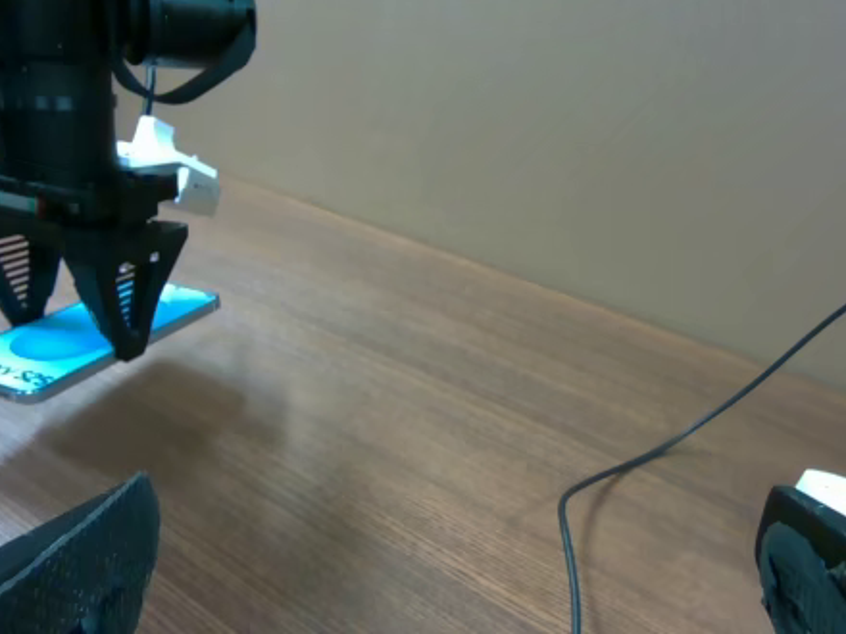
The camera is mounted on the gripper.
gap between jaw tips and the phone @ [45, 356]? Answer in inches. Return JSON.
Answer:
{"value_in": 12.2}
